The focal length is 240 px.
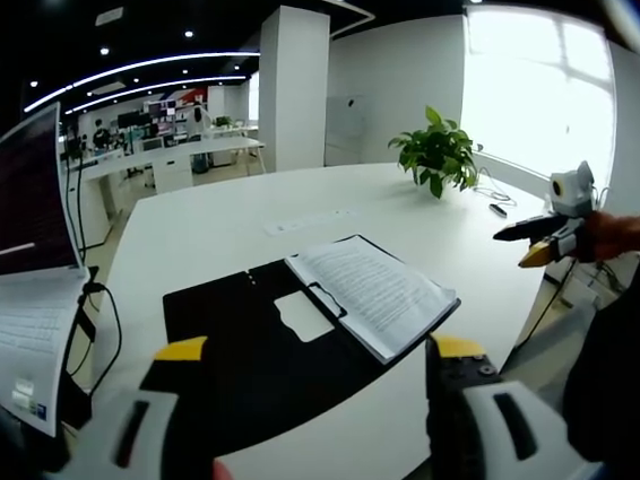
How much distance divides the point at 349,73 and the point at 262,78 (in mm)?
1369

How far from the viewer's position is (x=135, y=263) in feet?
1.507

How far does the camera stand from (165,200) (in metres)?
0.835

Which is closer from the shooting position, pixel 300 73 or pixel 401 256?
pixel 401 256

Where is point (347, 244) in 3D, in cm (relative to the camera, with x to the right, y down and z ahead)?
(6.6, 1.1, 56.8)

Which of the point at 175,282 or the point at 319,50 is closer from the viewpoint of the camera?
the point at 175,282

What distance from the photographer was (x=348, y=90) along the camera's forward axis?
3.138m

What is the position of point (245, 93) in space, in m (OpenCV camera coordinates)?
(-2.247, -4.423, 5.962)

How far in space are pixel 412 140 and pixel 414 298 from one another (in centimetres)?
78.5

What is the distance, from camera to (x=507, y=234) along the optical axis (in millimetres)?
328

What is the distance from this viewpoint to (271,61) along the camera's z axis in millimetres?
2297

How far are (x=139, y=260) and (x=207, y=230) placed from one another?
0.215 meters

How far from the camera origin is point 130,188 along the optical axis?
3425mm

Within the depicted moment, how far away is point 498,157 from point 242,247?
249.3cm

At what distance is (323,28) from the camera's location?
218.6cm

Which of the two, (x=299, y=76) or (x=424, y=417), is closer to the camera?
(x=424, y=417)

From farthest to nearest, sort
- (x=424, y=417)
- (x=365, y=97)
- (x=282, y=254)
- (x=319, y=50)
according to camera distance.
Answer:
(x=365, y=97)
(x=319, y=50)
(x=282, y=254)
(x=424, y=417)

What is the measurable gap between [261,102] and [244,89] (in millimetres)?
4418

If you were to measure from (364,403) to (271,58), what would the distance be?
326.6 centimetres

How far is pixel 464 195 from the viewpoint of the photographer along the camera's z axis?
39.95 inches

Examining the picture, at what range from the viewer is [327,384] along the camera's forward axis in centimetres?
27.2

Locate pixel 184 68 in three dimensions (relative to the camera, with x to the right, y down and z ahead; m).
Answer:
(-3.729, -4.675, 4.463)

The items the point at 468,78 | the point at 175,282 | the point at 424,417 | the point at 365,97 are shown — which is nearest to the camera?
the point at 424,417
